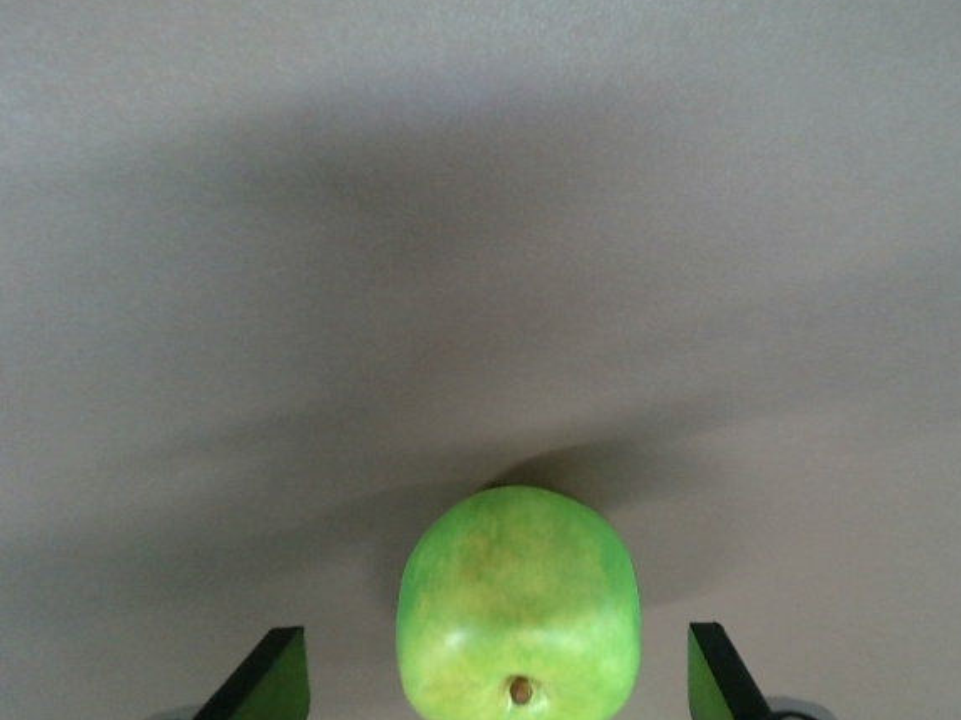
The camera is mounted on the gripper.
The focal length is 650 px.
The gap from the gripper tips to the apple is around 23 millimetres.
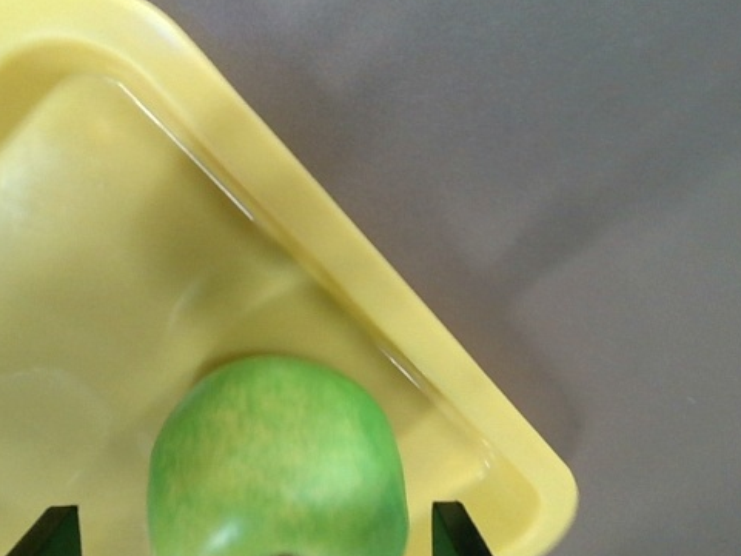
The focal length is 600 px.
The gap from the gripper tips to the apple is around 11 millimetres.
